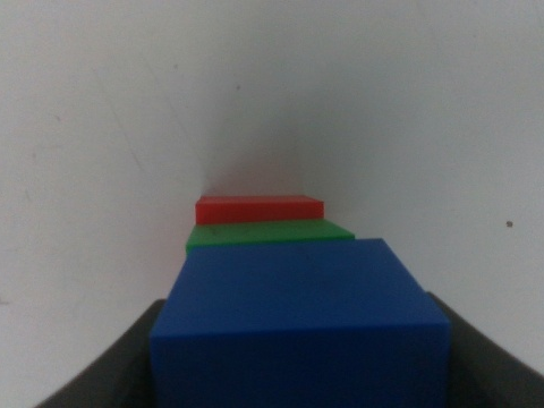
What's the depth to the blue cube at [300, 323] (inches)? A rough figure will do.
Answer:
4 in
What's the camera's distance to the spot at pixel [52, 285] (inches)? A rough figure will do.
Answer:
9 in
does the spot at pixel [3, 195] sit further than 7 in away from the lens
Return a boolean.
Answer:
true
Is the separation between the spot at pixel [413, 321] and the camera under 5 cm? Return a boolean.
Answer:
false
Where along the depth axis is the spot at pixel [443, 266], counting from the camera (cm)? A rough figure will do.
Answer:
25 cm
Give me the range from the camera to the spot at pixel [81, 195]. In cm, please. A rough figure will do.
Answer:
24 cm
